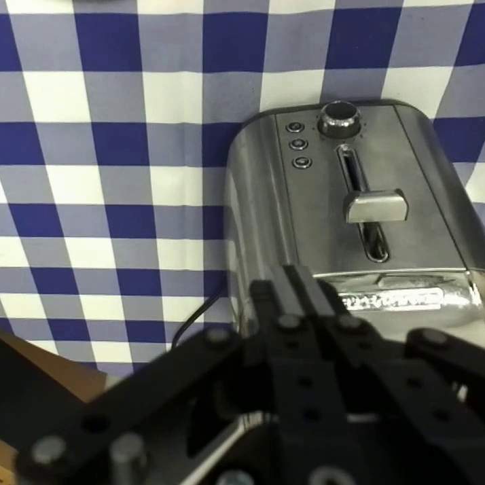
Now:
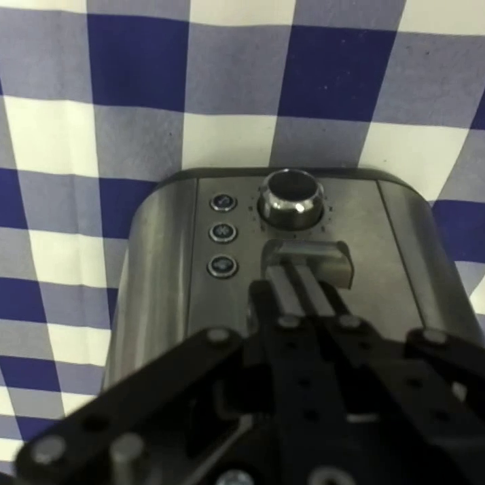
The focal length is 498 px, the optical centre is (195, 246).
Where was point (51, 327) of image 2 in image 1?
[159, 242]
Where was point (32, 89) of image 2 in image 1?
[163, 66]
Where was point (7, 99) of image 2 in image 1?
[145, 74]
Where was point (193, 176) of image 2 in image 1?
[269, 114]
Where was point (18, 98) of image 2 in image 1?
[152, 72]
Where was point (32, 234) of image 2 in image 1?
[152, 168]
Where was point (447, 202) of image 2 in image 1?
[442, 119]
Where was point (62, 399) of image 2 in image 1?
[162, 303]
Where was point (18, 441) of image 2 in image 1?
[126, 344]
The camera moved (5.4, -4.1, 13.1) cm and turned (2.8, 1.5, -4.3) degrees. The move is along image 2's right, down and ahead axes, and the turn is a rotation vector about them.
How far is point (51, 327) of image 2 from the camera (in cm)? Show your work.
In image 1: (159, 242)
Lens distortion: small
Without the rotation = (159, 242) rotated by (-2.8, -1.5, 4.3) degrees = (145, 263)
Shift in x = 145 - 51 = 94 px
Pixels from centre = 145 - 195 = -50 px
Depth = (focal length * move right - pixels from centre * move ahead) / shift = (498 * 5.4 - (-50) * 13.1) / 94 = (2689.2 - (-655)) / 94 = 3344.2 / 94 = 35.6 cm
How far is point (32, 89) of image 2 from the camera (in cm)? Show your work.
In image 1: (163, 66)
Lens distortion: small
Without the rotation = (163, 66) rotated by (-2.8, -1.5, 4.3) degrees = (163, 90)
Shift in x = 163 - 32 = 131 px
Pixels from centre = 163 - 195 = -32 px
Depth = (focal length * move right - pixels from centre * move ahead) / shift = (498 * 5.4 - (-32) * 13.1) / 131 = (2689.2 - (-419.2)) / 131 = 3108.4 / 131 = 23.7 cm
